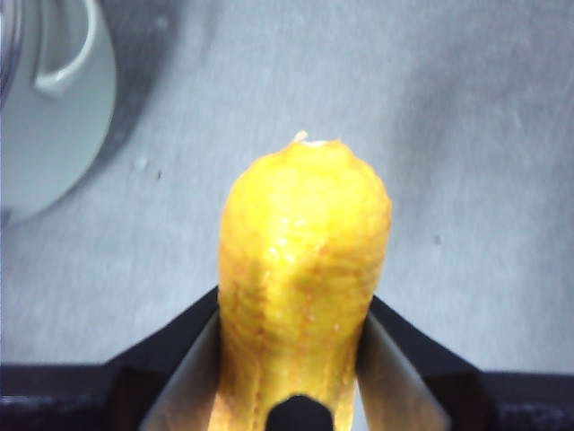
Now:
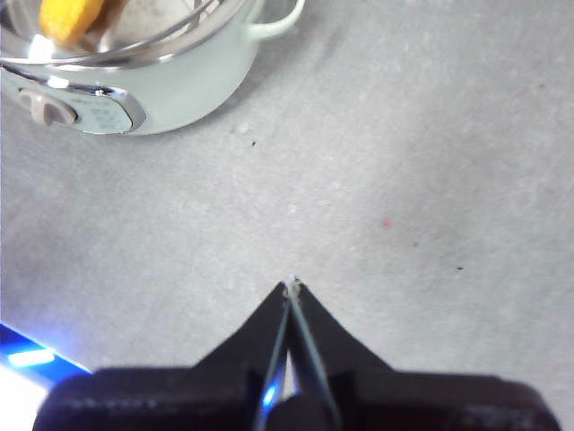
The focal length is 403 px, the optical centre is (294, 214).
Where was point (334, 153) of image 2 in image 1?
[253, 154]
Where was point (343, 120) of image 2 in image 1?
[251, 111]
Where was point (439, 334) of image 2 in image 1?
[429, 323]
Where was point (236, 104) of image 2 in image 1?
[126, 137]
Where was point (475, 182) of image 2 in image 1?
[434, 130]
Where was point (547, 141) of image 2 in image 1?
[520, 42]
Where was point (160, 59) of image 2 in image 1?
out of view
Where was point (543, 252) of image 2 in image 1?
[543, 188]
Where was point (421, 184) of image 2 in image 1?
[366, 155]
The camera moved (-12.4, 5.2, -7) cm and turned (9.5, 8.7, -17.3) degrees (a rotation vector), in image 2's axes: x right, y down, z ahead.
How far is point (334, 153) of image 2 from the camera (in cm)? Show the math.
In image 1: (253, 154)
Lens distortion: small
Corrected for the turn = (253, 154) rotated by (-9.5, -8.7, 17.3) degrees = (202, 201)
Disparity in x = 202 − 334 = -132 px
Pixels from centre = 202 − 294 = -92 px
Depth = (focal length × move right − pixels from centre × move ahead) ÷ disparity = (403 × (-12.4) − (-92) × (-7)) ÷ (-132) = (-4997.2 − 644) ÷ (-132) = -5641.2 ÷ (-132) = 42.7 cm
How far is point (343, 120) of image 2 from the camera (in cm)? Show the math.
In image 1: (251, 111)
Lens distortion: small
Corrected for the turn = (251, 111) rotated by (-9.5, -8.7, 17.3) degrees = (214, 160)
Disparity in x = 214 − 343 = -129 px
Pixels from centre = 214 − 294 = -80 px
Depth = (focal length × move right − pixels from centre × move ahead) ÷ disparity = (403 × (-12.4) − (-80) × (-7)) ÷ (-129) = (-4997.2 − 560) ÷ (-129) = -5557.2 ÷ (-129) = 43.1 cm
